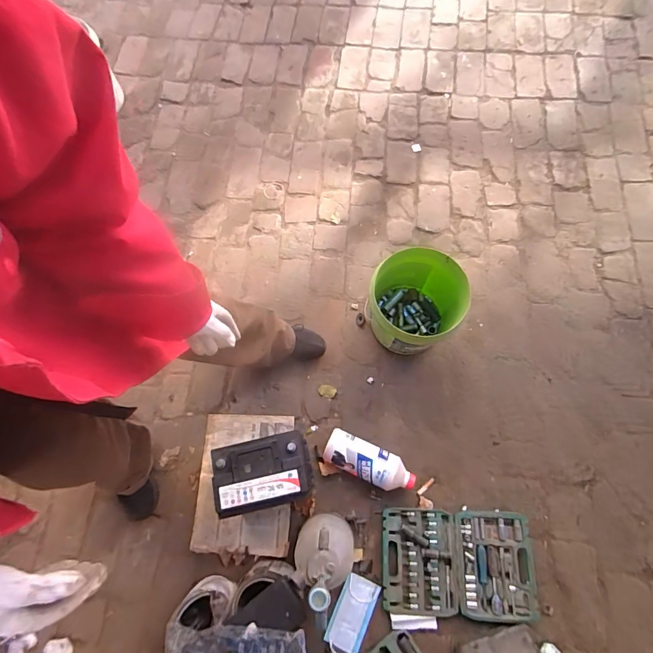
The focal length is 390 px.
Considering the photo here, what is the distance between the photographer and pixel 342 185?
1.39 meters

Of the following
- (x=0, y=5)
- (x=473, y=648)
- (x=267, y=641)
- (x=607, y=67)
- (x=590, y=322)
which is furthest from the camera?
(x=607, y=67)

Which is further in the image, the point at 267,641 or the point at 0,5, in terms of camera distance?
the point at 267,641

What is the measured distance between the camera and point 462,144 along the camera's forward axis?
55.51 inches

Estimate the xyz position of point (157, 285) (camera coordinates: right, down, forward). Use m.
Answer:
(-0.202, -0.049, 0.462)

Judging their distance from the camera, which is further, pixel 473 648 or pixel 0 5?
pixel 473 648

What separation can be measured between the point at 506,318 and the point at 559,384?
240 mm

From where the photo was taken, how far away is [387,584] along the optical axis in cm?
98.1

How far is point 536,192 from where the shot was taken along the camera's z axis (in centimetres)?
133.5

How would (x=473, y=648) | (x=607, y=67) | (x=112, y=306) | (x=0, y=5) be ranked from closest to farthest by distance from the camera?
1. (x=0, y=5)
2. (x=112, y=306)
3. (x=473, y=648)
4. (x=607, y=67)

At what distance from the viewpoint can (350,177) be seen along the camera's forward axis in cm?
138.4

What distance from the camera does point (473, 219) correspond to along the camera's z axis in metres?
1.32

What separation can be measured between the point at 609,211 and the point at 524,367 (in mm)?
632

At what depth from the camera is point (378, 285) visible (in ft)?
4.00

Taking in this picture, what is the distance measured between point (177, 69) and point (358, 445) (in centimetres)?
163.8

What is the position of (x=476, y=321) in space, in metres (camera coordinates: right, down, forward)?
(0.464, -0.017, 1.197)

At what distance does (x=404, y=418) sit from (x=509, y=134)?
3.597ft

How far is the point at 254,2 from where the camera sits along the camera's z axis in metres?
1.63

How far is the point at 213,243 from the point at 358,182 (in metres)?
0.56

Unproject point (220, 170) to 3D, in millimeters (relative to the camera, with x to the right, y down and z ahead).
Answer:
(-389, -571, 1416)

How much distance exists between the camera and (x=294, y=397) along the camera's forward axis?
3.809 ft

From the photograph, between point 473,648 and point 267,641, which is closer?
point 267,641

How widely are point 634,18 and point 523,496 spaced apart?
1879 mm
